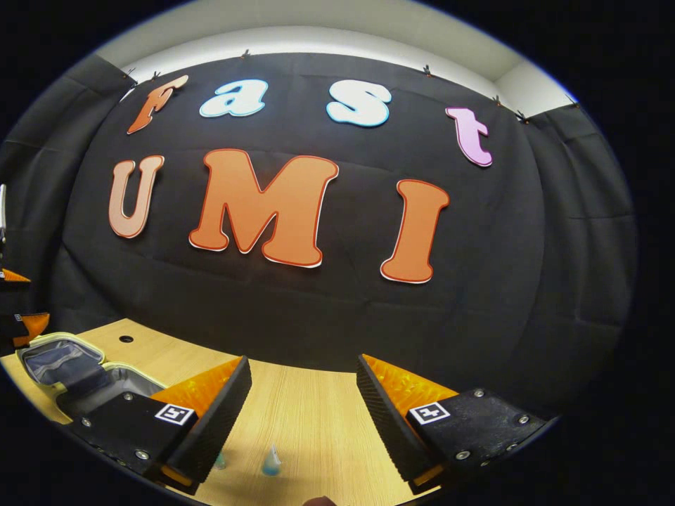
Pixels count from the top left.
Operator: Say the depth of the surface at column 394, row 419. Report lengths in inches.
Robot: Its depth is about 2.6 in.
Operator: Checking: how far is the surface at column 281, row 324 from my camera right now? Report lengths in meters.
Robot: Approximately 0.554 m.
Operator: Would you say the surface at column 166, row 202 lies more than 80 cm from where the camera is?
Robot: no
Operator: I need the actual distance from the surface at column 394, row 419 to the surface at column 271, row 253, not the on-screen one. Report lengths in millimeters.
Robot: Approximately 486 mm.
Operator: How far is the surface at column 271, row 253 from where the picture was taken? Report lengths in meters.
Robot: The surface at column 271, row 253 sits about 0.511 m away.
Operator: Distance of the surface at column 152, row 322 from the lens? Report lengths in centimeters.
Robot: Roughly 52.2 cm.
